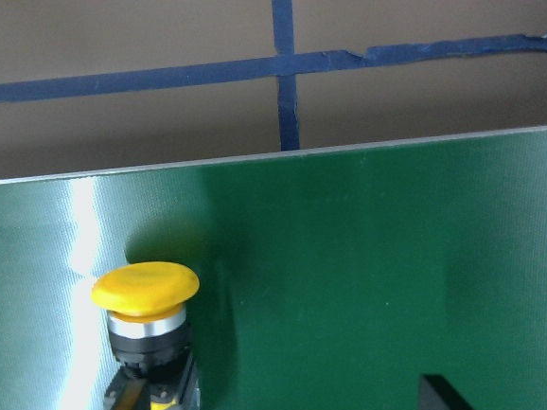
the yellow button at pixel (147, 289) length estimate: 0.04 m
